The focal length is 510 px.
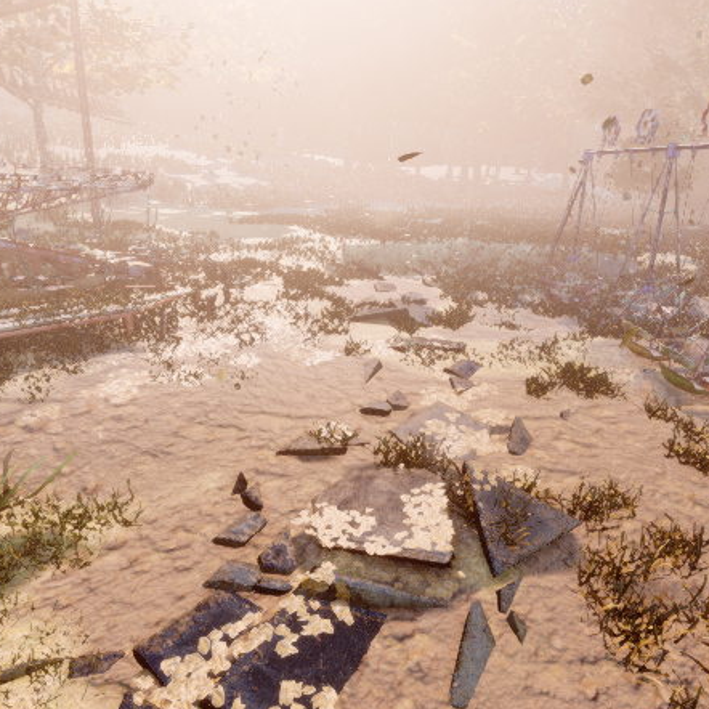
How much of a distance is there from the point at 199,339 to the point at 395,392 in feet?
18.7

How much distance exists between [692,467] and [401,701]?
698cm

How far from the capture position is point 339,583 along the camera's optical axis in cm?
632

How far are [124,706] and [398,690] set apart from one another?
2.55 metres

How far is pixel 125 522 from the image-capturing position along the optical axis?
7706mm

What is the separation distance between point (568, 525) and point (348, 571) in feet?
10.7

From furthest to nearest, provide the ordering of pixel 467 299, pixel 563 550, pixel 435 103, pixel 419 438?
pixel 435 103, pixel 467 299, pixel 419 438, pixel 563 550

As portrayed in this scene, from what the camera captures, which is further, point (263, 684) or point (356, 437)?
point (356, 437)

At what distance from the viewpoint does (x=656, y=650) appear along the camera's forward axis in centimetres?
565

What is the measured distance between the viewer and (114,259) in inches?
813

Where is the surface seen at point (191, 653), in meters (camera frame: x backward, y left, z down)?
(-5.79, 1.63, 3.04)

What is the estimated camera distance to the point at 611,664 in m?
5.52

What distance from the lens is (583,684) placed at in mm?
5338

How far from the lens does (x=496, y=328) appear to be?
55.7ft

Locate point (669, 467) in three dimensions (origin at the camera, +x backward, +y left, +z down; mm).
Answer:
(-9015, -5805, 2060)

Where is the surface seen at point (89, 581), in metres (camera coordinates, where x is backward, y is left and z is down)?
(-6.83, 3.13, 2.68)

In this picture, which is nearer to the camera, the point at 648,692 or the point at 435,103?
the point at 648,692

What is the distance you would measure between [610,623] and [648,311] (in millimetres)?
15543

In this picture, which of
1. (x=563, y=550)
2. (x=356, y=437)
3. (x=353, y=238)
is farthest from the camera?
(x=353, y=238)

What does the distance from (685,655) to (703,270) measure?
980 inches

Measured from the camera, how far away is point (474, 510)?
7.58 metres

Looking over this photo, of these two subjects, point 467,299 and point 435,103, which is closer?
point 467,299

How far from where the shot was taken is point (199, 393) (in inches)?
433
